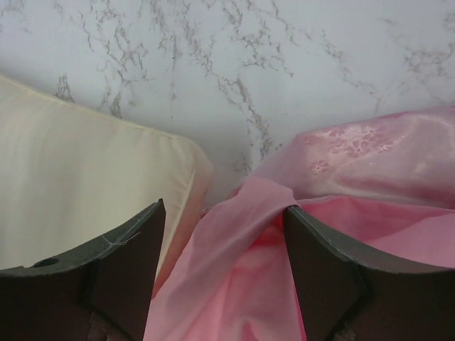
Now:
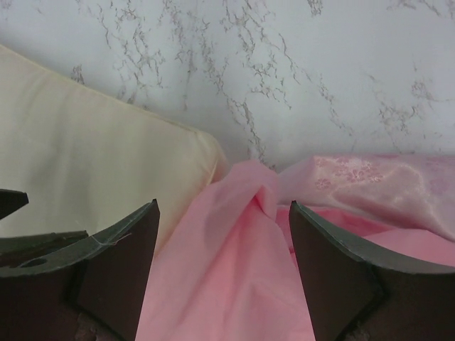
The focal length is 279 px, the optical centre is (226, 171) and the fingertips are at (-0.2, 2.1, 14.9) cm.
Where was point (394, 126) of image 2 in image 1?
[429, 72]
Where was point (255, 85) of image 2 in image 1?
[248, 58]
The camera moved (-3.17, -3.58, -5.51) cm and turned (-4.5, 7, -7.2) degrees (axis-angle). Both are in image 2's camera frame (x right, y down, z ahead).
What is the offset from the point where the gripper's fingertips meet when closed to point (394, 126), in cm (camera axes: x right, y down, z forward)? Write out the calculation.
Same point in image 1: (429, 72)
Lens distortion: small
Without the rotation = (429, 72) rotated by (4.5, -7, 7.2) degrees = (397, 79)
Parallax in y = 79 − 126 = -47 px
Pixels from centre = 79 − 171 = -92 px
Depth = (focal length × move down − pixels from centre × move ahead) / parallax = (279 × (-3.58) − (-92) × (-5.51)) / (-47) = (-998.82 − 506.92) / (-47) = -1505.74 / (-47) = 32.0 cm
Right of the camera ≈ 19.6 cm
Down from the camera ≈ -5.2 cm
Offset = (right, down, depth) − fingertips = (19.6, -5.2, 32.0) − (-0.2, 2.1, 14.9) = (19.8, -7.3, 17.1) cm
Between the fingers? no
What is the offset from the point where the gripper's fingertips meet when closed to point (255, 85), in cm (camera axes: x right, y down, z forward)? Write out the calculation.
Same point in image 1: (248, 58)
Lens distortion: small
Without the rotation = (248, 58) rotated by (4.5, -7, 7.2) degrees = (230, 34)
Parallax in y = 34 − 85 = -51 px
Pixels from centre = 34 − 171 = -137 px
Depth = (focal length × move down − pixels from centre × move ahead) / parallax = (279 × (-3.58) − (-137) × (-5.51)) / (-51) = (-998.82 − 754.87) / (-51) = -1753.69 / (-51) = 34.4 cm
Right of the camera = (x − centre x) × depth / focal length = (255 − 226) × 34.4 / 279 = 3.6 cm
Down from the camera = (y − centre y) × depth / focal length = (85 − 171) × 34.4 / 279 = -10.6 cm
Offset = (right, down, depth) − fingertips = (3.6, -10.6, 34.4) − (-0.2, 2.1, 14.9) = (3.8, -12.7, 19.5) cm
Between the fingers? no
